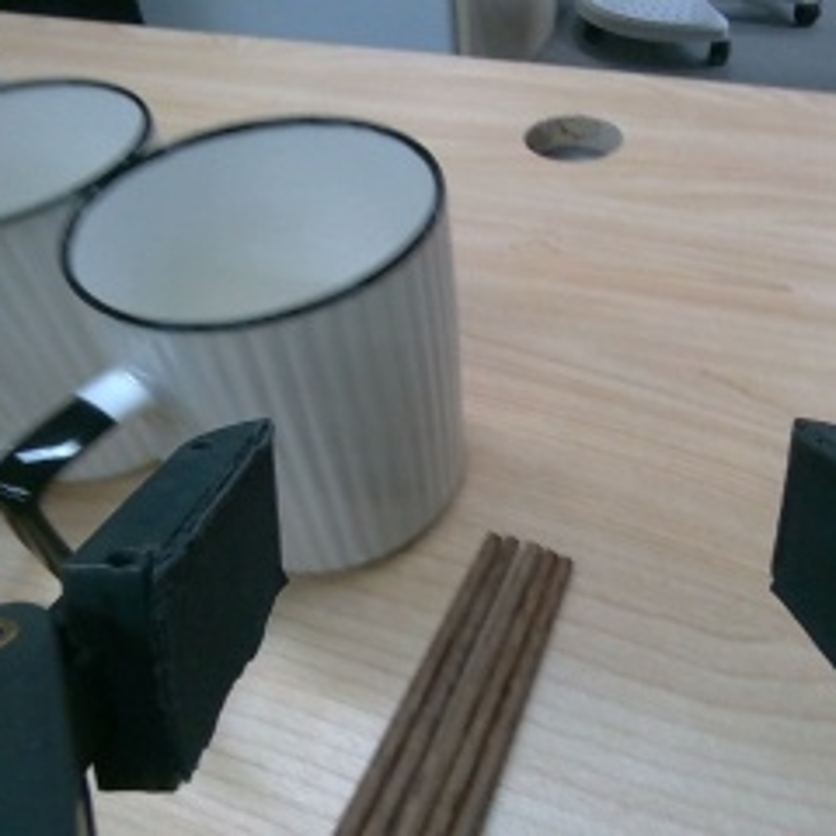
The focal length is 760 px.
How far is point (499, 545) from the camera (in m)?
0.216
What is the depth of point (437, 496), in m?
0.213
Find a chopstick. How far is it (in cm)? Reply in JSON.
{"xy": [426, 785], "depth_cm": 17.1}
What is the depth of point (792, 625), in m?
0.197
